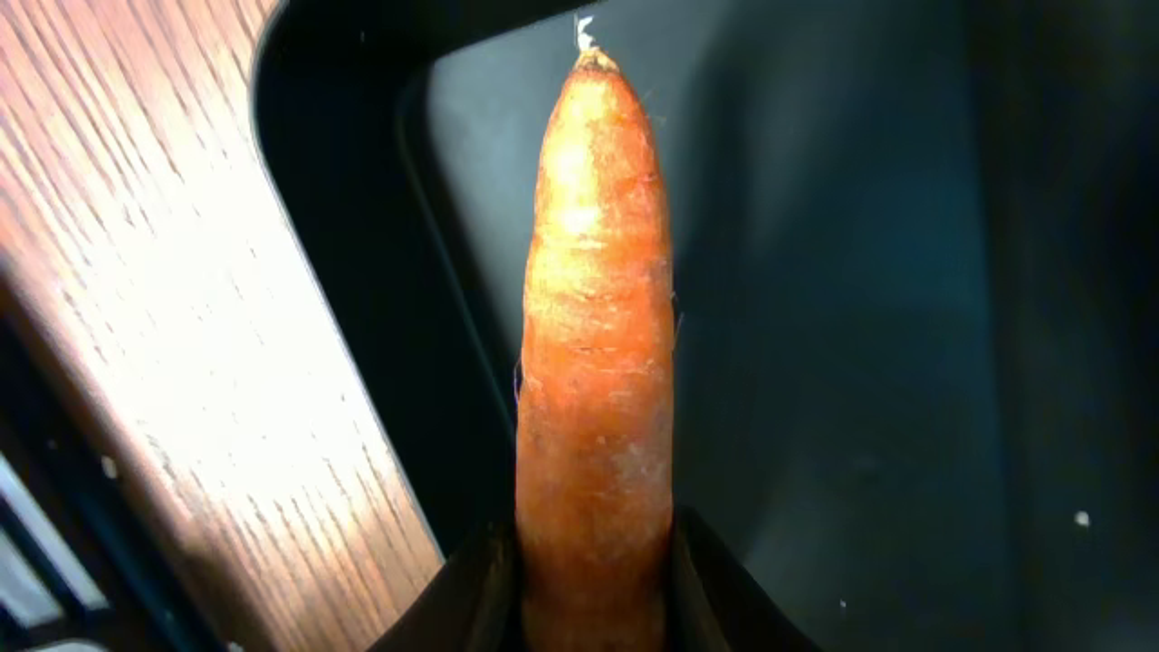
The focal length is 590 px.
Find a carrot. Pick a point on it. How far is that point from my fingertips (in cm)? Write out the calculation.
Where the fingertips would meet: at (577, 535), depth ≈ 9.5 cm
Carrot: at (593, 451), depth ≈ 7.6 cm
Forward = object depth - fingertip depth = 7.6 - 9.5 = -1.9 cm
Right of the fingertips ≈ 0.2 cm
Down from the fingertips ≈ -1.8 cm
Distance = √(forward² + right² + down²) = √((-1.9)² + 0.2² + (-1.8)²) = 2.6 cm
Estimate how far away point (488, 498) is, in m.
0.141
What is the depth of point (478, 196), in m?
0.134
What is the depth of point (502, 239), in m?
0.137
